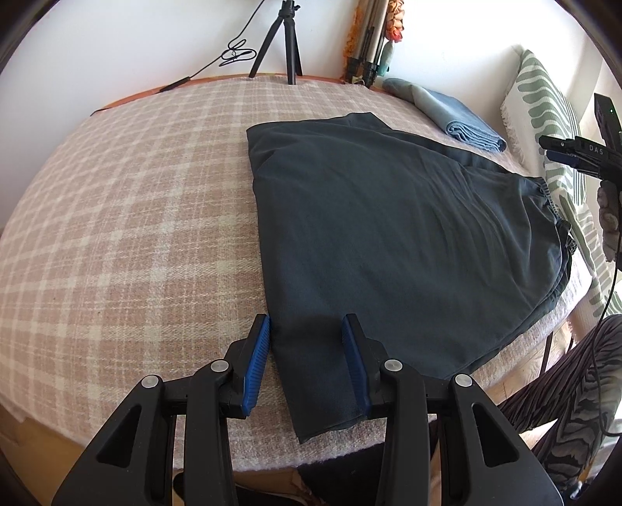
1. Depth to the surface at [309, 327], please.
0.115 m
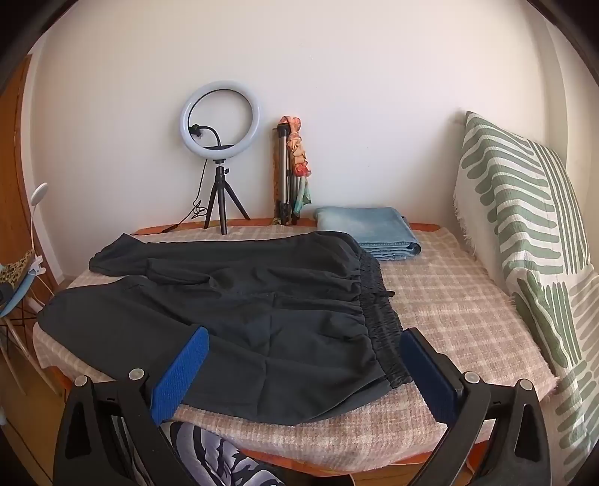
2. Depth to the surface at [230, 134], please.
0.599 m
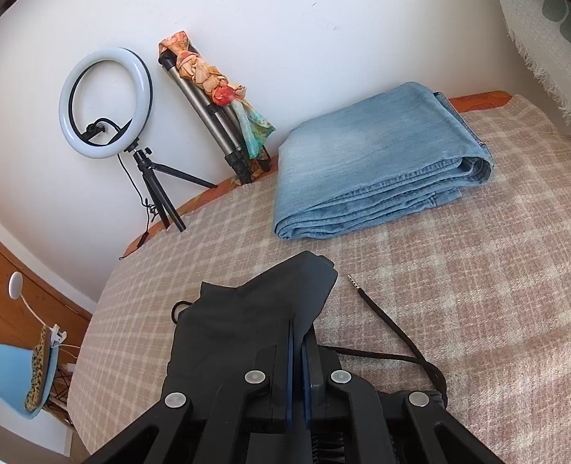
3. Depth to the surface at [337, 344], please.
0.183 m
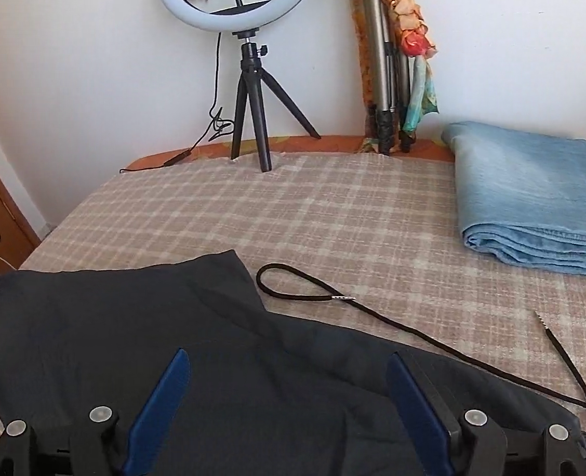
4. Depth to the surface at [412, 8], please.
0.299 m
